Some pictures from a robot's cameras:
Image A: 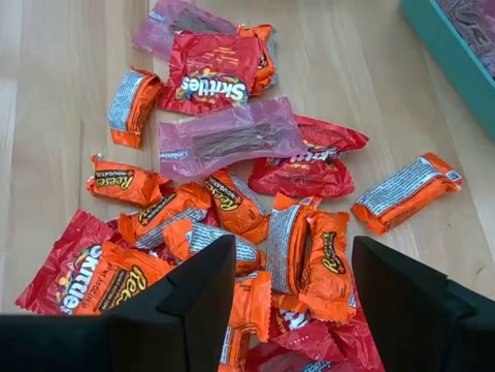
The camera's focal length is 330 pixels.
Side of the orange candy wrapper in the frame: right.
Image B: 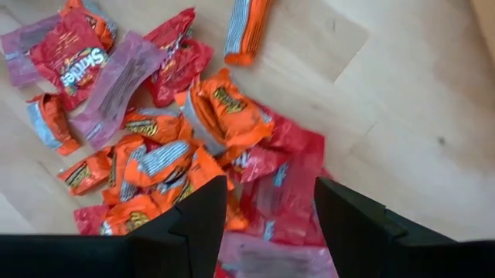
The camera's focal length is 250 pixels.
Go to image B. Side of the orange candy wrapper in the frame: left.
